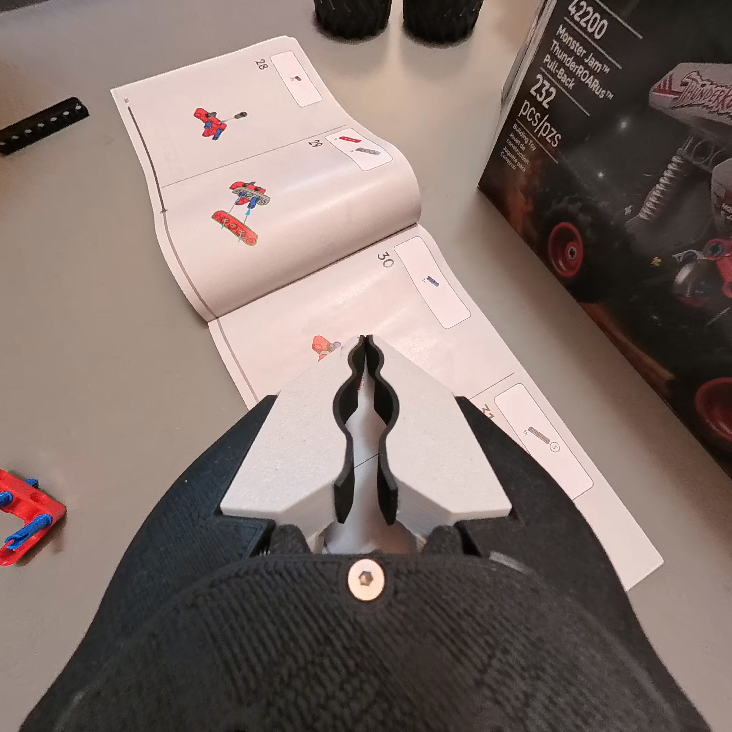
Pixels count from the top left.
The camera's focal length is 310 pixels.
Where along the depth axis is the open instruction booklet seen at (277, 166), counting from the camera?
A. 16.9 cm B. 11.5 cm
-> A.
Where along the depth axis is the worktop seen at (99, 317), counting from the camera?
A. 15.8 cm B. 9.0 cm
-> A.
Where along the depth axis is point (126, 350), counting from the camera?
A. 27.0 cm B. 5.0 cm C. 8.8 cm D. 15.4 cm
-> D.
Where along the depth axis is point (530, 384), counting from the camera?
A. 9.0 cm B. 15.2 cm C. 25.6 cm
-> B.
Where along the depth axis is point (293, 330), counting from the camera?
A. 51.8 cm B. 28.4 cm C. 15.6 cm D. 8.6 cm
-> C.
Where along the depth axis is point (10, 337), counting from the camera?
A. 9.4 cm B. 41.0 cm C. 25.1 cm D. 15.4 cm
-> D.
